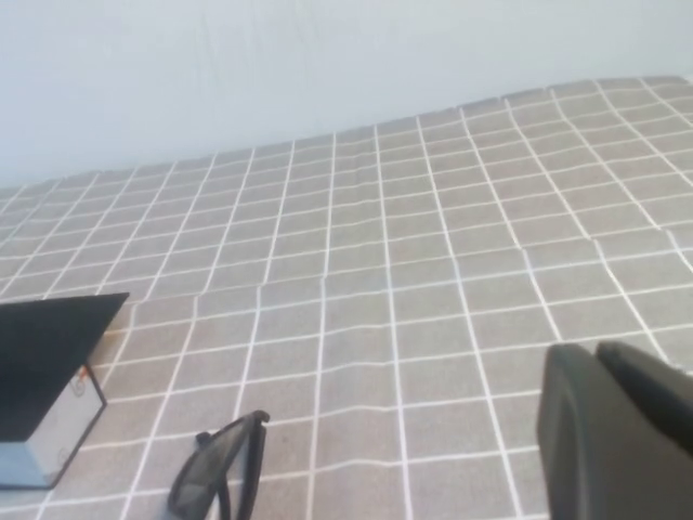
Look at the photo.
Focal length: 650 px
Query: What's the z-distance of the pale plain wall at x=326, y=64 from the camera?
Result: Depth: 753 millimeters.
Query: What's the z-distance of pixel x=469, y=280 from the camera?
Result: Depth: 475 millimeters.
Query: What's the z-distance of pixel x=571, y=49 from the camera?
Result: Depth: 766 millimeters.
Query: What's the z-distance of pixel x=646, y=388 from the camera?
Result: Depth: 96 millimeters.
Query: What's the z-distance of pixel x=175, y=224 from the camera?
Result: Depth: 654 millimeters.
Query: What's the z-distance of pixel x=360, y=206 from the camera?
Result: Depth: 616 millimeters.
